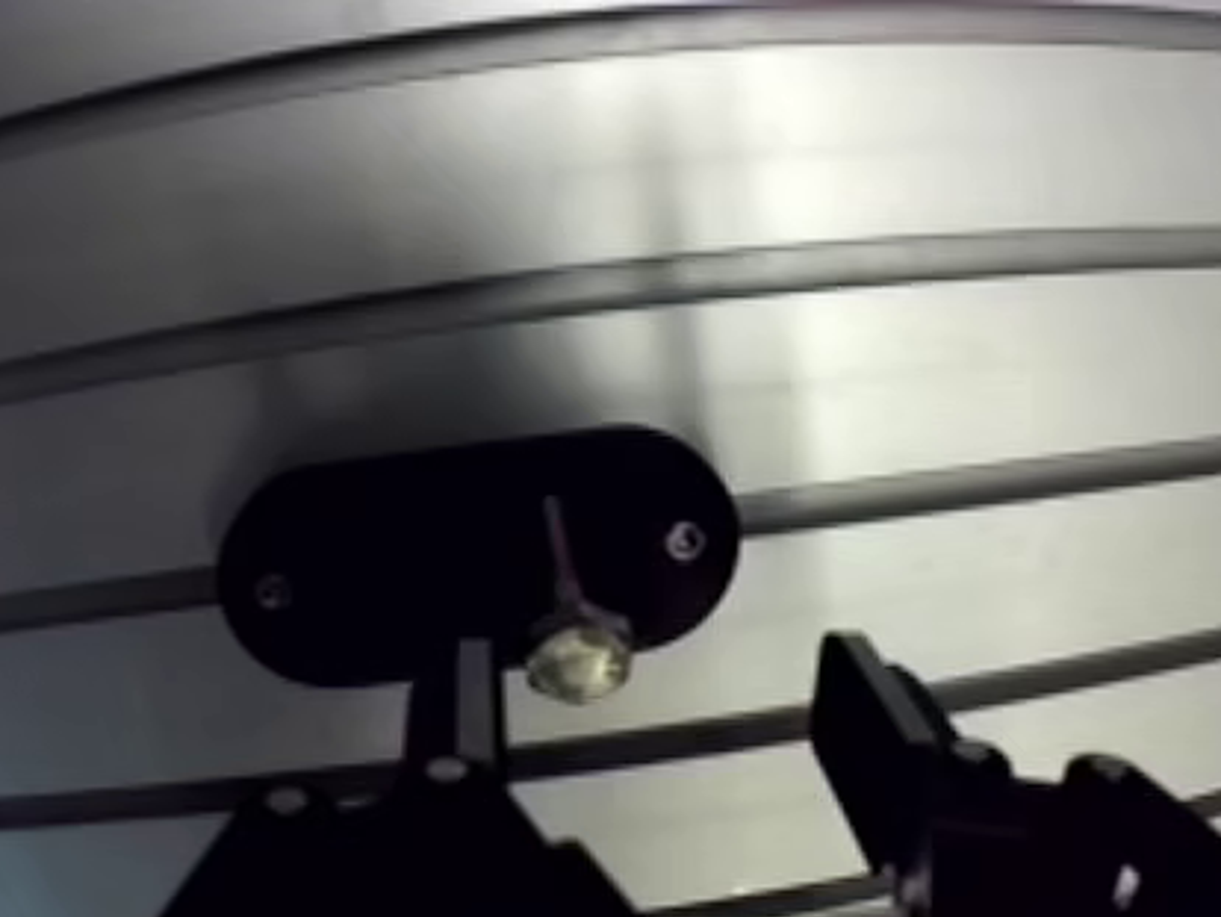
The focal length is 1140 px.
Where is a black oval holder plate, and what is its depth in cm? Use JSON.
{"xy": [387, 558], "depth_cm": 22.0}
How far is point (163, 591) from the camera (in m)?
0.24
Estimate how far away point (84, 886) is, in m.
0.26
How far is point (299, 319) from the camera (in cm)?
22.1
